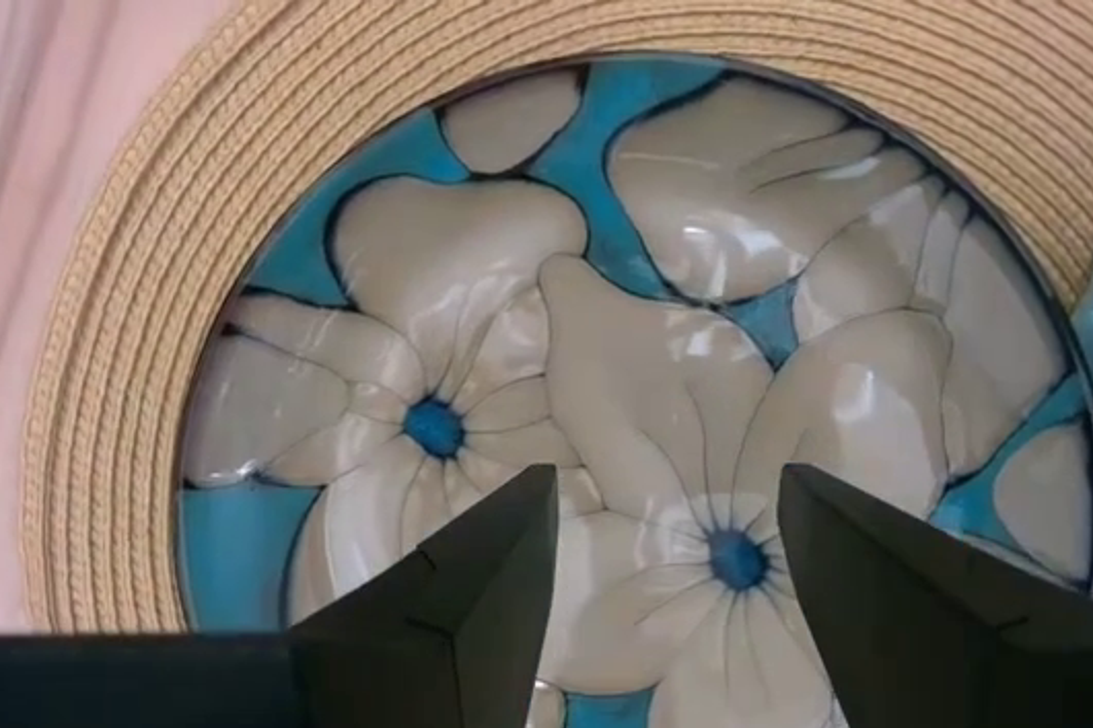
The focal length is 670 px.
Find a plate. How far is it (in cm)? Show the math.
Location: (645, 276)
Opposite edges: (195, 389), (1088, 404)
Apparent size = sqrt((1088 - 195)**2 + (404 - 389)**2) = 893 px
Physical size ~ 20.2 cm
Distance = focal length * physical size / apparent size = 670 * 20.2 / 893 = 15.2 cm
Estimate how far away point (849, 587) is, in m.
0.082
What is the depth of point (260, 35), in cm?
16.5
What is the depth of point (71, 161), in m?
0.168
